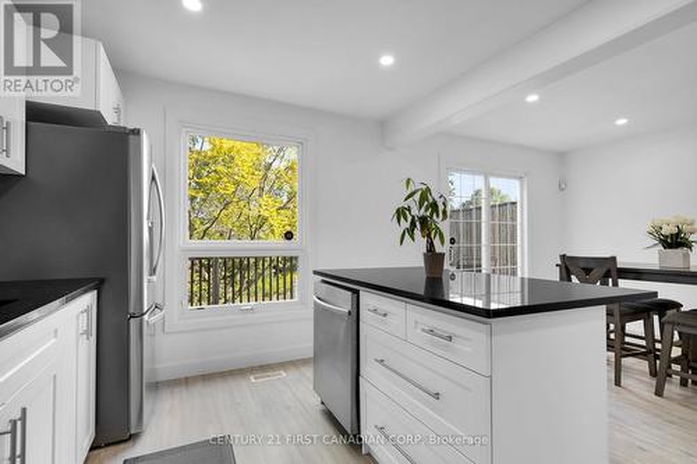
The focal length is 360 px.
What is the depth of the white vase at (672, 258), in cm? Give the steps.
Edges: (657, 258), (690, 258)
Physical size ≈ 26.7 cm
Apparent size = 690 - 657 = 33 px
Distance from the camera = focal length × physical size / apparent size = 360 × 26.7 / 33 = 291.3 cm
